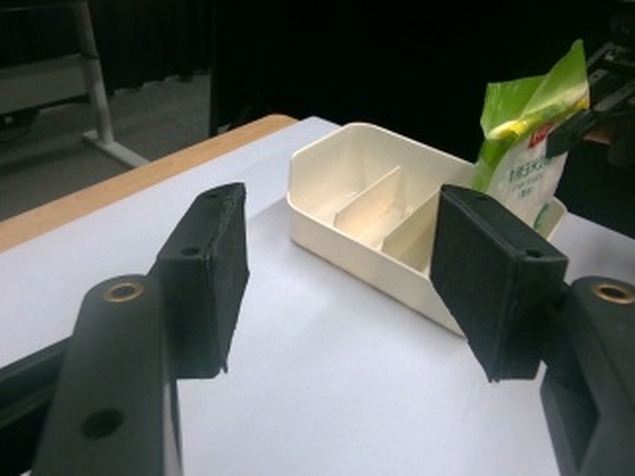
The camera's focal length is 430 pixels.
Q1. Looking at this photo, would you say the bag at (530, 139) is nearer to the camera than the spot at (264, 227)? (Y/N)
A1. Y.

Q2. Hey, which is nearer the camera, the spot at (72, 262) or the spot at (193, 193)?
A2. Looking at the spot at (72, 262) and the spot at (193, 193), the camera sits closer to the spot at (72, 262).

Q3. Say the depth of the spot at (497, 284).
A3. The spot at (497, 284) is at a depth of 8.3 cm.

